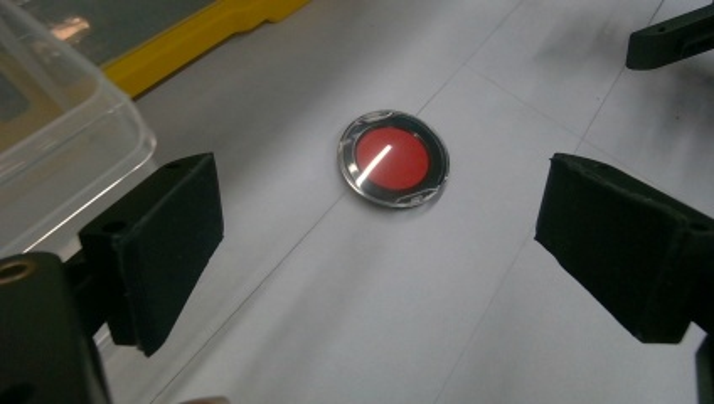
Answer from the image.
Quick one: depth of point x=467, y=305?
17.9 cm
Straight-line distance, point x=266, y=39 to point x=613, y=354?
26.7 cm
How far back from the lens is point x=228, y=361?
15.4 cm
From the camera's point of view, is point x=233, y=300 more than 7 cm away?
yes
